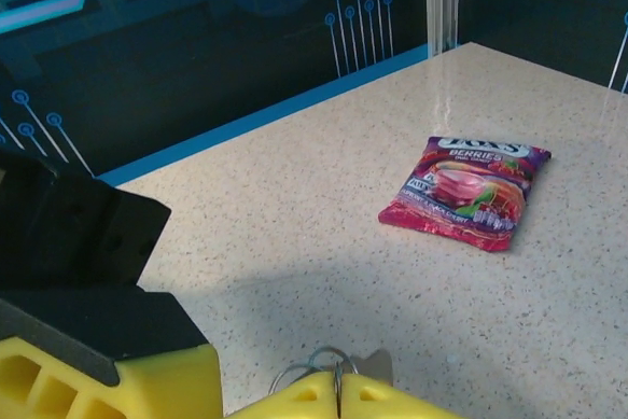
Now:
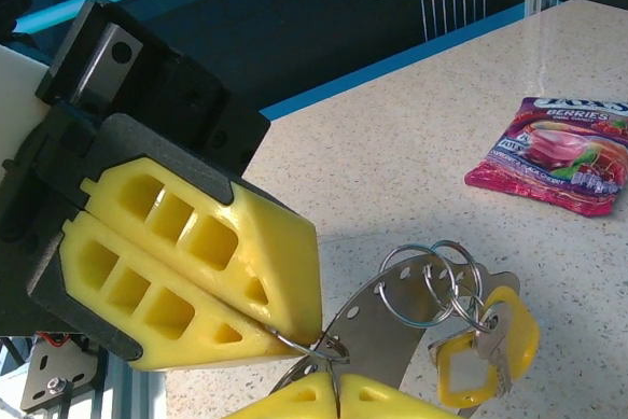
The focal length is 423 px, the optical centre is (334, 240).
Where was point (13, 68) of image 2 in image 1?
out of view
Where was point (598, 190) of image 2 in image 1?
[496, 226]
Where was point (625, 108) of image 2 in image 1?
[515, 149]
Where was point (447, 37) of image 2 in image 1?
[358, 74]
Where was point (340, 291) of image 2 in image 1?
[260, 338]
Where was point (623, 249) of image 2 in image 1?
[520, 282]
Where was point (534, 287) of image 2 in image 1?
[445, 323]
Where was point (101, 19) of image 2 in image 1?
moved
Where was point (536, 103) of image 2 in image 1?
[440, 143]
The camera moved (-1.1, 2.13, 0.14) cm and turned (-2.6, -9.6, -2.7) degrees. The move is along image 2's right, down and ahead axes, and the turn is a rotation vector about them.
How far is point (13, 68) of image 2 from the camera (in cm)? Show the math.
In image 1: out of view, so can't triangulate
Depth by eye ≈ 11.3 cm
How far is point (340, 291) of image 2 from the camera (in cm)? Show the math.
In image 1: (260, 338)
Lens distortion: small
Without the rotation = (260, 338) rotated by (2.6, 9.6, 2.7) degrees = (328, 315)
Shift in y = 315 - 291 = 24 px
Pixels from centre = 315 - 240 = 75 px
Depth = (focal length × move down - pixels from centre × move ahead) / shift = (423 × 2.13 - 75 × 0.14) / 24 = (900.99 - 10.5) / 24 = 890.49 / 24 = 37.1 cm
